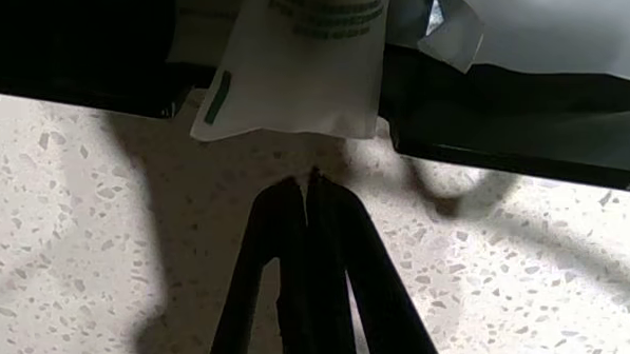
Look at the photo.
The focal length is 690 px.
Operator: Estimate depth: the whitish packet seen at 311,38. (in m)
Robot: 0.124 meters
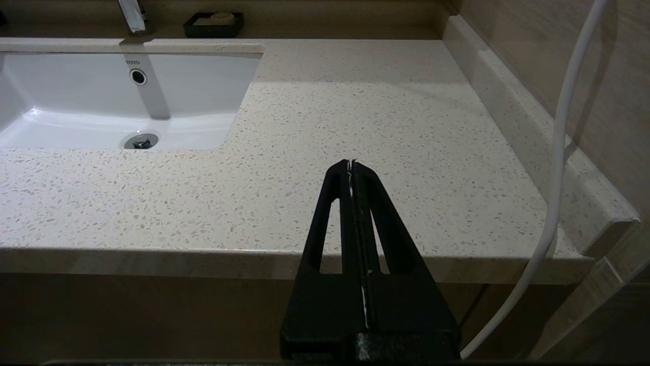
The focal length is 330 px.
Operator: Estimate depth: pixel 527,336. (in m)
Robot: 0.317 meters
